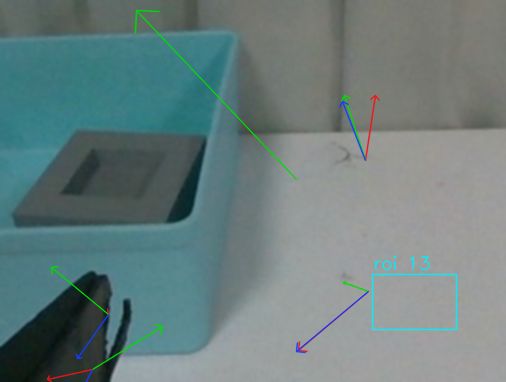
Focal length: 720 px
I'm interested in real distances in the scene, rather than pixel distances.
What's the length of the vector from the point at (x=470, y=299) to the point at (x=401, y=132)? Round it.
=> around 0.20 m
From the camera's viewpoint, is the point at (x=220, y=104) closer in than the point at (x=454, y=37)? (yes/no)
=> yes
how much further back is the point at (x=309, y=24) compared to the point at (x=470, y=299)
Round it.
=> around 0.10 m
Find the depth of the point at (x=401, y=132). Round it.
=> around 0.61 m
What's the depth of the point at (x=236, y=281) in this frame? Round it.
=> around 0.48 m
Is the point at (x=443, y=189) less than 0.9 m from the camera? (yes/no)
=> yes
